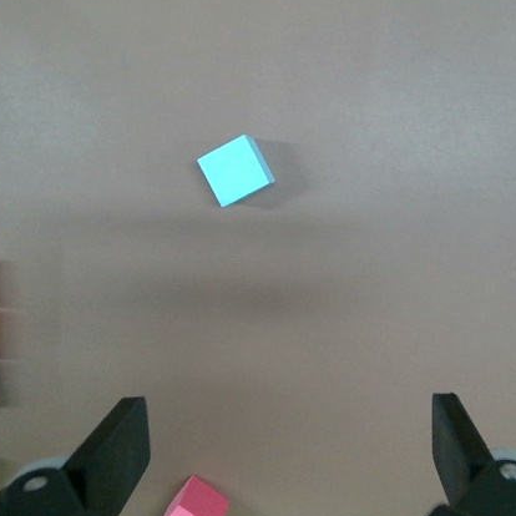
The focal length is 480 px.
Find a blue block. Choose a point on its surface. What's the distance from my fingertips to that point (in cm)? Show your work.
Where the fingertips would meet: pixel (291, 400), depth ≈ 16.4 cm
Blue block: pixel (236, 170), depth ≈ 52.0 cm
Ahead = object depth − fingertip depth = 52.0 − 16.4 = 35.6 cm
Right of the fingertips ≈ -8.3 cm
Down from the fingertips ≈ -11.9 cm
Straight-line distance = √(ahead² + right² + down²) = √(35.6² + (-8.3)² + (-11.9)²) = 38.4 cm
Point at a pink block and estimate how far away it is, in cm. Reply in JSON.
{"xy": [197, 502], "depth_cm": 59.7}
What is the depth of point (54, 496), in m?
0.098
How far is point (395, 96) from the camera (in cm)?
56.5
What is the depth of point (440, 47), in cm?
55.6
